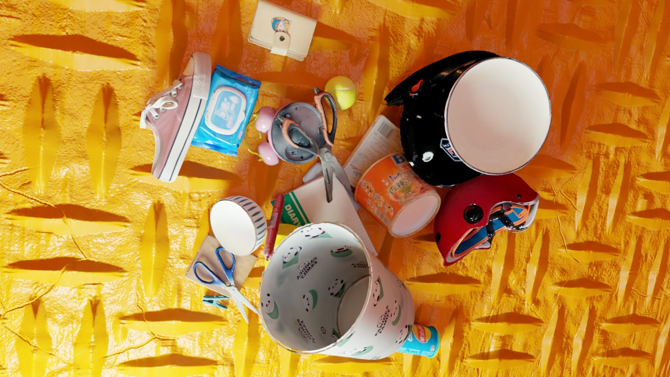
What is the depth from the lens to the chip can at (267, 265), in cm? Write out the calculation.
Opposite edges: (294, 225), (261, 323)
True size across the view ~ 20.9 cm
Size in pixels = sqrt((294 - 261)**2 + (323 - 225)**2) = 103 px
Focal length ~ 480 px
Distance from the camera = focal length * true size / size in pixels = 480 * 20.9 / 103 = 97.4 cm
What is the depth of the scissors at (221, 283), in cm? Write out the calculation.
Opposite edges: (194, 262), (258, 314)
True size across the view ~ 16.6 cm
Size in pixels = sqrt((258 - 194)**2 + (314 - 262)**2) = 82 px
Distance from the camera = focal length * true size / size in pixels = 480 * 16.6 / 82 = 97.2 cm
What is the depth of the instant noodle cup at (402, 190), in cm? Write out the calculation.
Opposite edges: (369, 166), (424, 226)
True size across the view ~ 16.2 cm
Size in pixels = sqrt((424 - 369)**2 + (226 - 166)**2) = 81 px
Distance from the camera = focal length * true size / size in pixels = 480 * 16.2 / 81 = 96.0 cm
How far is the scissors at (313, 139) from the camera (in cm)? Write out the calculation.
Opposite edges: (308, 103), (327, 202)
True size across the view ~ 19.2 cm
Size in pixels = sqrt((327 - 308)**2 + (202 - 103)**2) = 101 px
Distance from the camera = focal length * true size / size in pixels = 480 * 19.2 / 101 = 91.2 cm
